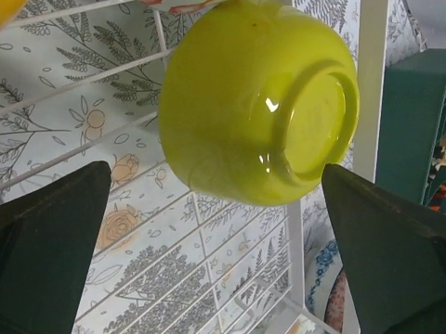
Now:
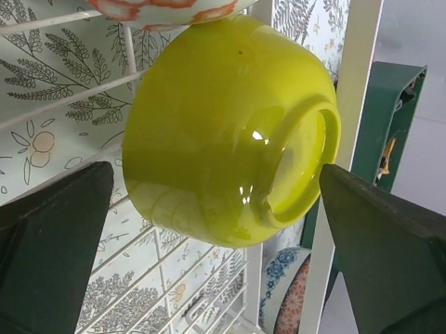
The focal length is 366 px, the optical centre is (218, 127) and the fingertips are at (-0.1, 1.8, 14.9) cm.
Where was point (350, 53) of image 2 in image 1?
[366, 26]
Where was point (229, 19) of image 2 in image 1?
[250, 1]
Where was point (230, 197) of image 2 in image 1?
[251, 158]
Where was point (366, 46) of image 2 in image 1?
[380, 18]
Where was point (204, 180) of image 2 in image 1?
[228, 145]
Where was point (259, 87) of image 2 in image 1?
[268, 54]
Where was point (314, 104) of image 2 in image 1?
[323, 68]
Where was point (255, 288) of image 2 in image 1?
[299, 267]
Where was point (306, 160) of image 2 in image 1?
[326, 123]
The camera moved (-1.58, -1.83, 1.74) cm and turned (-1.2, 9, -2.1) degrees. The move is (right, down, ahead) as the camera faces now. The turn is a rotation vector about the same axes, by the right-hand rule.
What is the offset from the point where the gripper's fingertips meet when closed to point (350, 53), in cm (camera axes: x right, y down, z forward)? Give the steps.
Match in image 1: (366, 26)
Lens distortion: small
With the camera's turn undone = (366, 26) rotated by (1.2, -9, 2.1) degrees = (307, 27)
Shift in x = 307 - 350 = -43 px
Pixels from centre = 307 - 218 = 89 px
Depth = (focal length * move right - pixels from centre * move ahead) / shift = (366 * (-1.58) - 89 * 1.74) / (-43) = (-578.28 - 154.86) / (-43) = -733.14 / (-43) = 17.0 cm
Right of the camera = (x - centre x) * depth / focal length = (350 - 218) * 17.0 / 366 = 6.1 cm
Down from the camera = (y - centre y) * depth / focal length = (53 - 127) * 17.0 / 366 = -3.4 cm
Offset = (right, down, depth) - fingertips = (6.1, -3.4, 17.0) - (-0.1, 1.8, 14.9) = (6.2, -5.2, 2.1) cm
Between the fingers? no
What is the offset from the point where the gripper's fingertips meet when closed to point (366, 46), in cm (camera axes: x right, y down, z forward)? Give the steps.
Match in image 1: (380, 18)
Lens distortion: small
With the camera's turn undone = (380, 18) rotated by (1.2, -9, 2.1) degrees = (320, 21)
Shift in x = 320 - 366 = -46 px
Pixels from centre = 320 - 218 = 102 px
Depth = (focal length * move right - pixels from centre * move ahead) / shift = (366 * (-1.58) - 102 * 1.74) / (-46) = (-578.28 - 177.48) / (-46) = -755.76 / (-46) = 16.4 cm
Right of the camera = (x - centre x) * depth / focal length = (366 - 218) * 16.4 / 366 = 6.6 cm
Down from the camera = (y - centre y) * depth / focal length = (46 - 127) * 16.4 / 366 = -3.6 cm
Offset = (right, down, depth) - fingertips = (6.6, -3.6, 16.4) - (-0.1, 1.8, 14.9) = (6.7, -5.4, 1.5) cm
Between the fingers? no
